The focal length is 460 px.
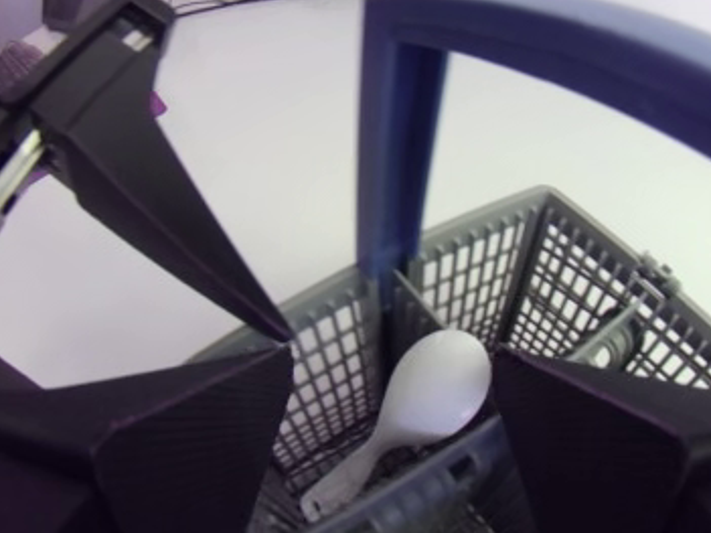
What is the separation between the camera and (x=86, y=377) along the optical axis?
0.26 m

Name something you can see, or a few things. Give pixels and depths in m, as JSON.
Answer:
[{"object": "spoon", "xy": [438, 396], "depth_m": 0.118}]

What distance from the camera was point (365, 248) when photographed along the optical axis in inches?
5.22

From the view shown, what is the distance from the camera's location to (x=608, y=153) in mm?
374

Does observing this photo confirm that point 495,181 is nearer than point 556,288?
No

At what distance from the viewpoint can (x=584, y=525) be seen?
2.38 inches

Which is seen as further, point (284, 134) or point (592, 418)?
point (284, 134)

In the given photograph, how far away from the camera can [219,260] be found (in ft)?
0.36

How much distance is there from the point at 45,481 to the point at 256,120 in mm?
439

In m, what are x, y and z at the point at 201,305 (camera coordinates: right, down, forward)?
(-0.102, 0.026, 0.292)

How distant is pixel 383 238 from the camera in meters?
0.13

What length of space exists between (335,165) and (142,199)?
0.29 meters

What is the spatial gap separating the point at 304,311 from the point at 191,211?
0.166 feet

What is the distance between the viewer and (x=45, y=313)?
29.3 centimetres

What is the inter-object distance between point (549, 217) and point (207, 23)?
728 mm

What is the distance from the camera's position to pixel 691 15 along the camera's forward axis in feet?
1.32

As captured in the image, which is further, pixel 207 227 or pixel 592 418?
pixel 207 227

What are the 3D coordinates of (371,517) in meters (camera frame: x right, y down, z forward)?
(0.003, 0.073, 0.119)
